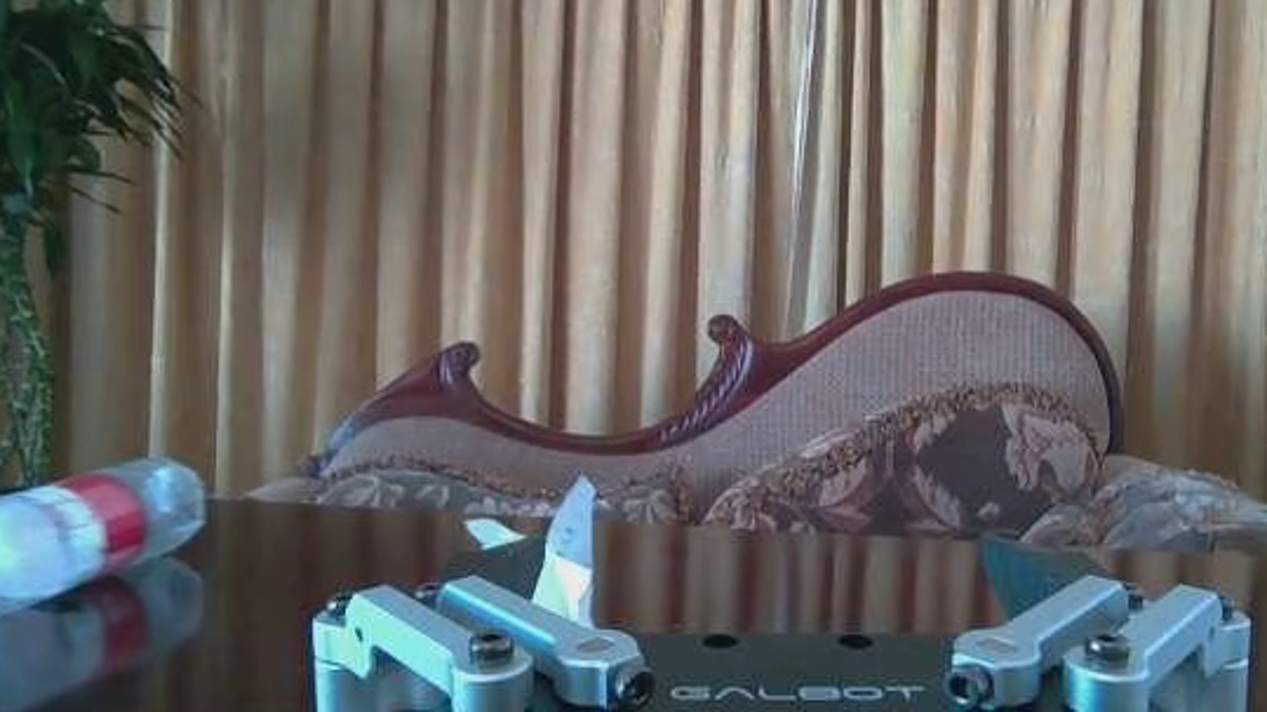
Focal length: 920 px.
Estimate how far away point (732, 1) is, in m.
2.425
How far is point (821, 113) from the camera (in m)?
2.416
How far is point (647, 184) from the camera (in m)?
2.456
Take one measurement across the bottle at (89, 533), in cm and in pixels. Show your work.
Physical size ≈ 5.9 cm
Edge pixels: (74, 477), (100, 574)
Apparent size = √((100 - 74)² + (574 - 477)²) = 100 px
